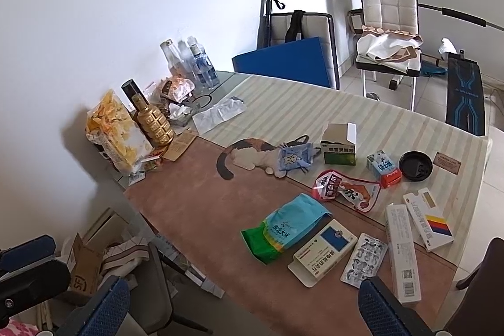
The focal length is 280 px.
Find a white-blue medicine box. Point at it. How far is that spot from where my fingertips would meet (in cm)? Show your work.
Where the fingertips would meet: pixel (244, 274), depth: about 12.9 cm
White-blue medicine box: pixel (323, 253), depth: about 53.8 cm
Forward = object depth - fingertip depth = 53.8 - 12.9 = 40.9 cm
Right of the fingertips: about 16.6 cm
Down from the fingertips: about 7.5 cm
Distance = sqrt(forward^2 + right^2 + down^2) = sqrt(40.9^2 + 16.6^2 + 7.5^2) = 44.8 cm
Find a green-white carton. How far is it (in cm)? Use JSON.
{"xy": [339, 151], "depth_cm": 62.9}
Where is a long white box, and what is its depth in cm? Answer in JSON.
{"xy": [402, 253], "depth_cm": 45.8}
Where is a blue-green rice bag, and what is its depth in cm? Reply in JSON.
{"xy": [288, 233], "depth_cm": 56.2}
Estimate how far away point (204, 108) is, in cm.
101.8
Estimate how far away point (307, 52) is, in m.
1.18
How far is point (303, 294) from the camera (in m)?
0.52
